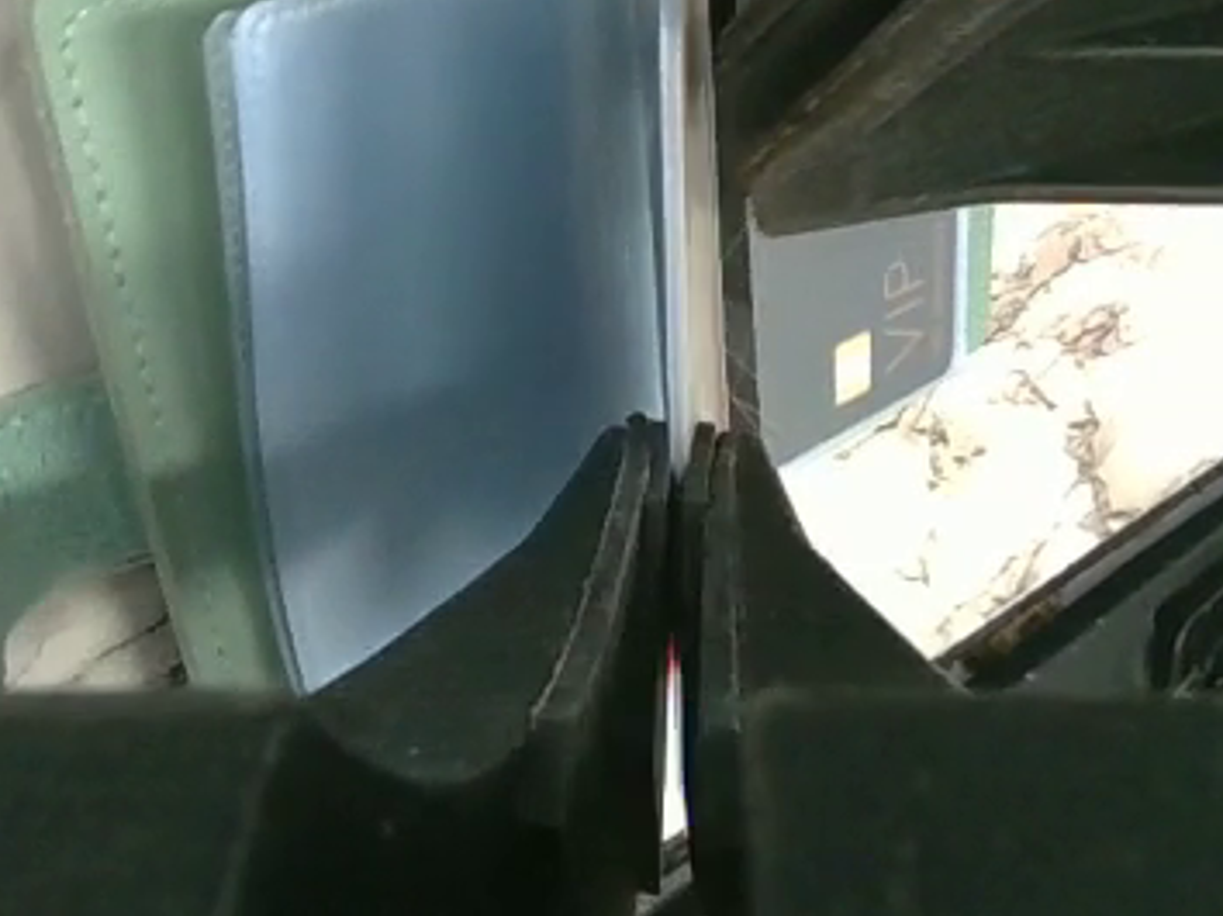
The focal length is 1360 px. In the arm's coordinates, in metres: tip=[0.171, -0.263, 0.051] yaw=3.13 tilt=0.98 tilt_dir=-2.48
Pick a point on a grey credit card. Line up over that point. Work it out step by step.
Grey credit card: pixel (855, 305)
Where the gripper would land: (514, 394)
Gap right in the picture: about 0.068 m
Gap up in the picture: about -0.005 m, ignoring height (the point only appears above the landing spot because of the viewpoint)
Picture right, in the arm's axes = (cos(yaw), sin(yaw)) = (cos(3.13), sin(3.13)) = (-1.000, 0.012)
Picture up, in the arm's axes = (-sin(yaw), cos(yaw)) = (-0.012, -1.000)
Move = gap right * picture right + gap up * picture up = 0.068 * (-1.000, 0.012) + (-0.005) * (-0.012, -1.000) = (-0.068, 0.006) m
New position = tip + move = (0.171, -0.263) + (-0.068, 0.006) = (0.103, -0.257) m
Length of the move = sqrt((-0.068)^2 + 0.006^2) = 0.068 m
Lined up before moving (within 0.02 m)? 0.068 >= 0.02, so no
